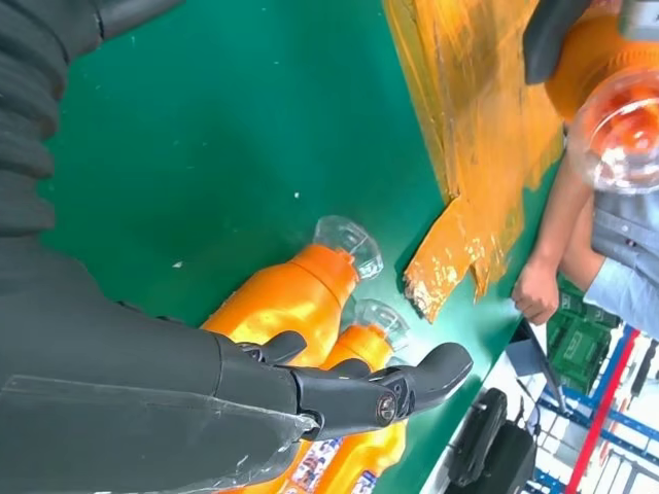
Quick one: depth of the surface at x=303, y=288 (metres)? A rough figure will do. -> 0.30 m.
Is the surface at x=143, y=51 more distant from the camera than 0.4 m? Reply YES or NO. -> NO.
what depth is the surface at x=216, y=185 at
Give it in metres. A rough figure will do. -> 0.29 m.
closer to camera: the surface at x=229, y=143 or the surface at x=146, y=34? -> The surface at x=146, y=34.
I'm trying to tell which is farther from the camera, the surface at x=187, y=71 or the surface at x=326, y=281. -> The surface at x=326, y=281.
